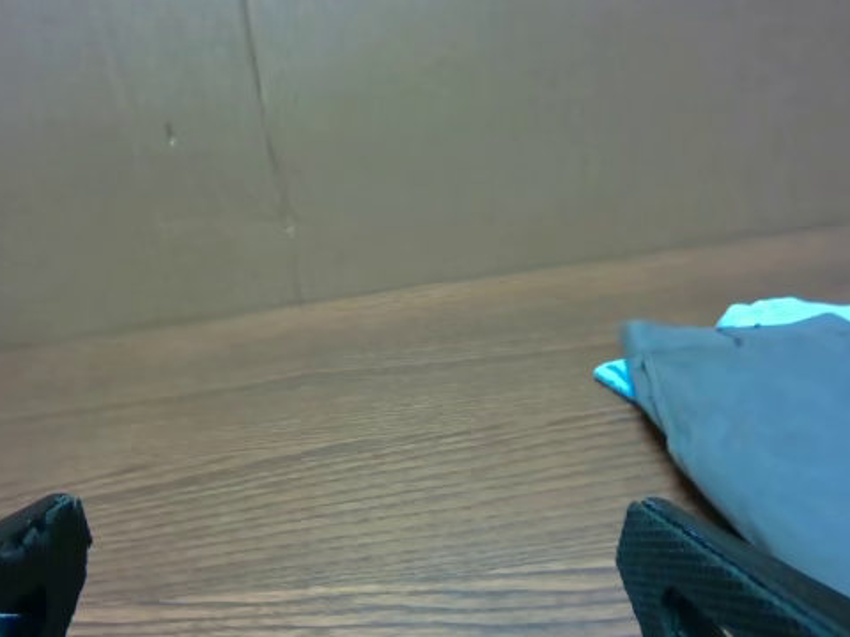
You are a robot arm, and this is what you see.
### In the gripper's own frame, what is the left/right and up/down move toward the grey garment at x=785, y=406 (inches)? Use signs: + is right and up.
[9.2, -4.0]

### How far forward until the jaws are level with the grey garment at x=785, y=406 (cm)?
18.9

